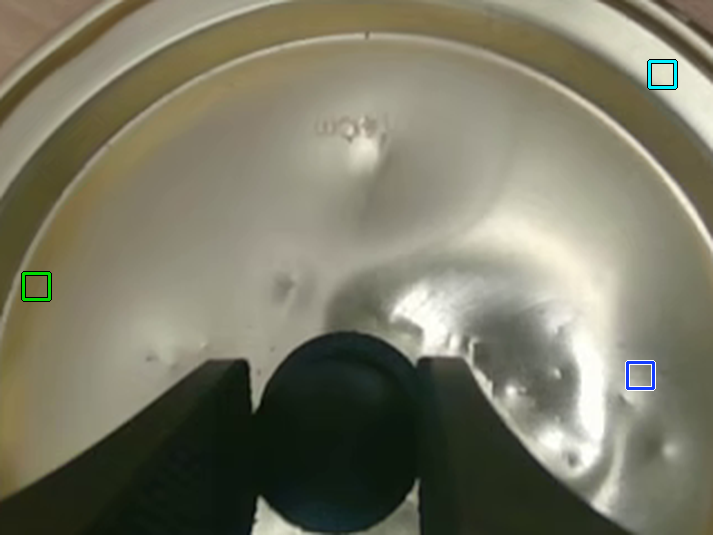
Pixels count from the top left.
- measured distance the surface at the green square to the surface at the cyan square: 4.6 inches
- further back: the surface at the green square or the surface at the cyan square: the surface at the green square
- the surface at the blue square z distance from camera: 5.5 inches
